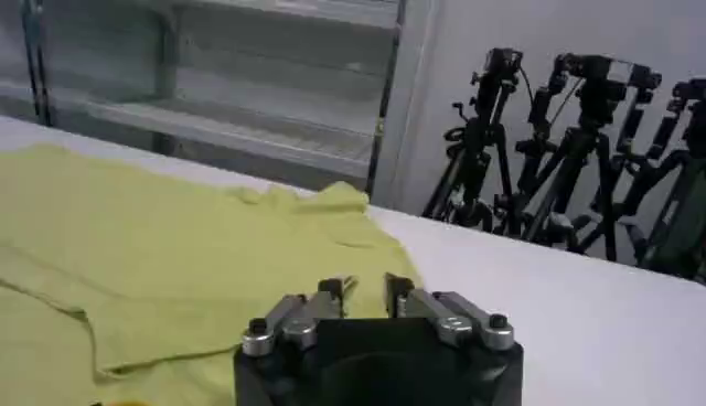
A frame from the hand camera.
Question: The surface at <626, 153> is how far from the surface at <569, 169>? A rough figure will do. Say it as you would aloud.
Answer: Two hundred nine millimetres

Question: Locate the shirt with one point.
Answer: <167, 254>

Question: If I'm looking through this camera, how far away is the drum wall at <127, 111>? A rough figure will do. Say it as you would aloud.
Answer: No drum wall visible

